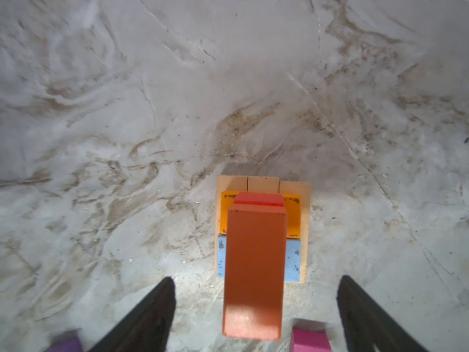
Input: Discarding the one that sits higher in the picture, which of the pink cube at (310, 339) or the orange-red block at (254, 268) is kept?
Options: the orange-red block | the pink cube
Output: the pink cube
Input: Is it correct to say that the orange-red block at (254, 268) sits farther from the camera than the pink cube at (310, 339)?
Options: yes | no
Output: no
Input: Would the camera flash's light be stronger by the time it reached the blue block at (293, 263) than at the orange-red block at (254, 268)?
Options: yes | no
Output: no
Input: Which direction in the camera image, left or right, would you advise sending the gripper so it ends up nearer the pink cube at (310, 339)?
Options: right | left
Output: right
